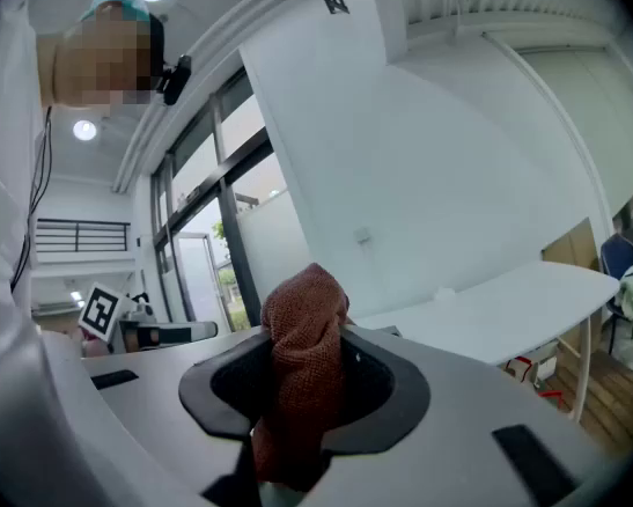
Is the surface at column 216, row 191 further away from the camera than the surface at column 315, row 211? Write 1 for yes and 0 for no.
Answer: 1
Is the surface at column 198, row 98 further away from the camera than the cloth at column 303, row 351? Write 1 for yes and 0 for no.
Answer: 1
Is the surface at column 250, row 369 further away from the camera than the surface at column 459, row 213? Write 1 for yes and 0 for no.
Answer: 0
